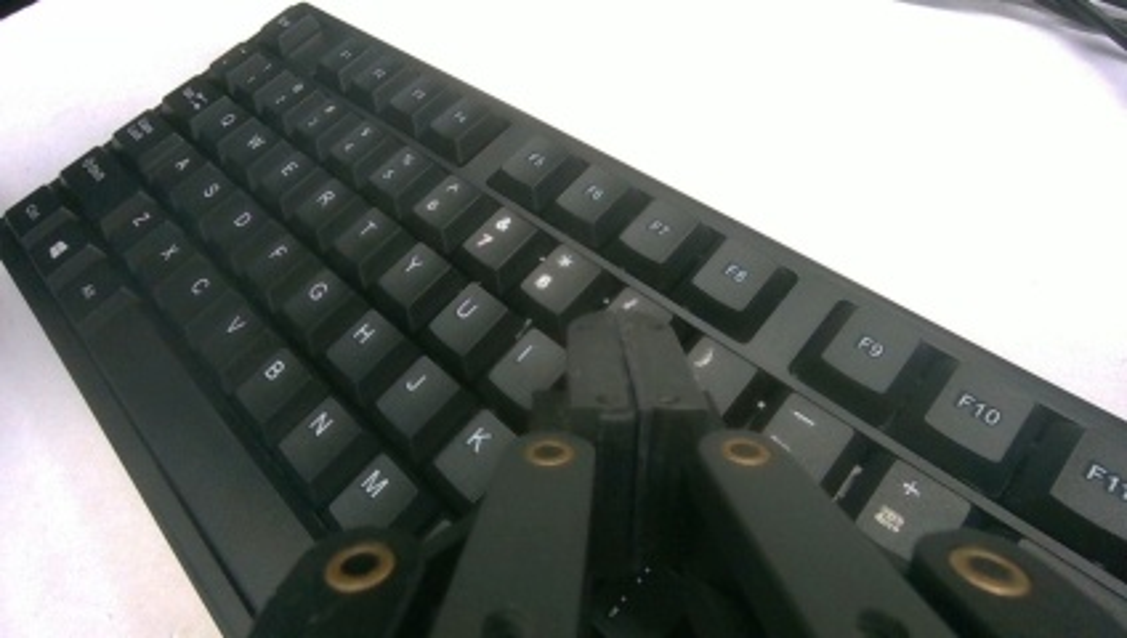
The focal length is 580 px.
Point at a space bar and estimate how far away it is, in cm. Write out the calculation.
Location: (251, 530)
Endpoints: (167, 475), (232, 433)
Size in pixels = √((232 - 167)² + (475 - 433)²) = 77 px
Real size ≈ 1.6 cm
Distance from the camera = focal length · real size / size in pixels = 580 · 1.6 / 77 = 12.1 cm
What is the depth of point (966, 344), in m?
0.103
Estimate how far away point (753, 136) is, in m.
0.166
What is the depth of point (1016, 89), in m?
0.159
